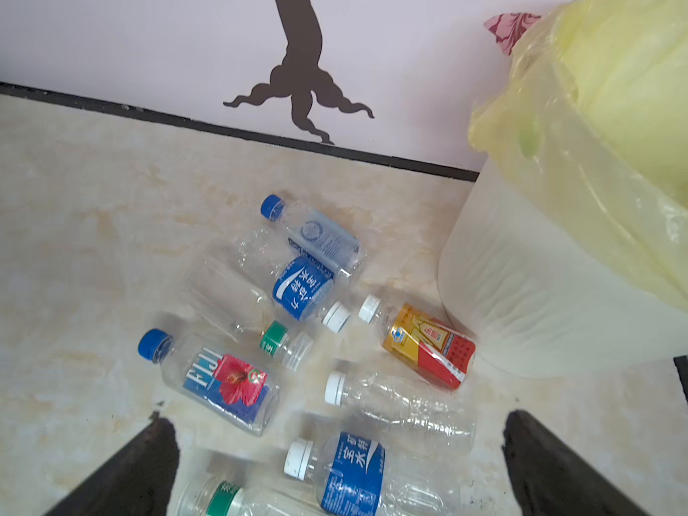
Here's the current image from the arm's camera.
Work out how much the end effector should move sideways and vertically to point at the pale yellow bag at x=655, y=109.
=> Right: 32.6 cm, up: 4.2 cm.
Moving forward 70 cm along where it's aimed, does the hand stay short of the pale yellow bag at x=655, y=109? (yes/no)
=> No.
